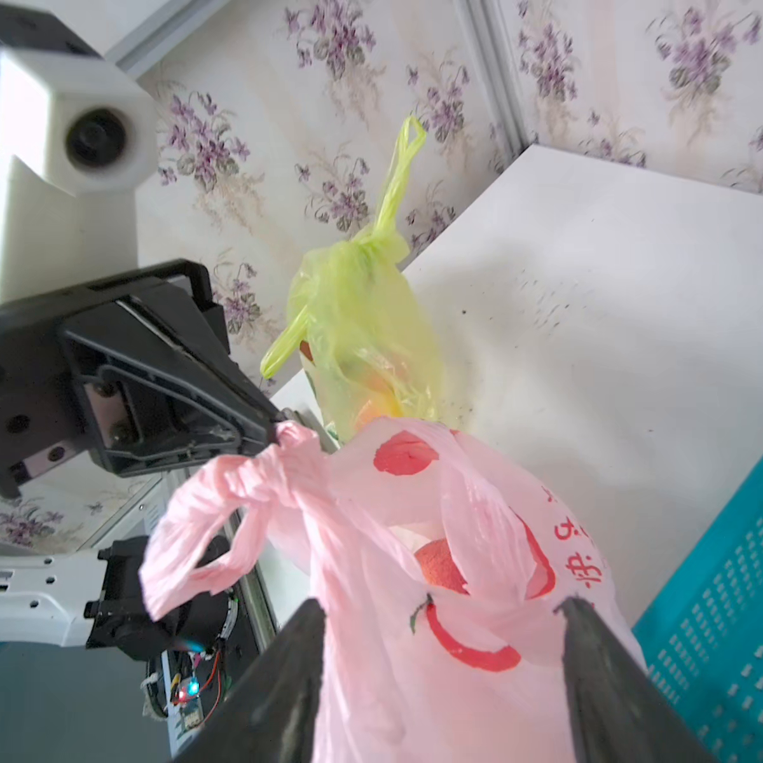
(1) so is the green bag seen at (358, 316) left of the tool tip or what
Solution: Yes.
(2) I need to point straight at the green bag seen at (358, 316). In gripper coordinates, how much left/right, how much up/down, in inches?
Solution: 3.2 in left / 2.0 in down.
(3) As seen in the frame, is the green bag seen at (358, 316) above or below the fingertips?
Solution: Above.
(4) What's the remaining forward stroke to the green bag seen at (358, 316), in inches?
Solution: About 13.5 in.
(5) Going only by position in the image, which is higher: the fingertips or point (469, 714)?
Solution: The fingertips.
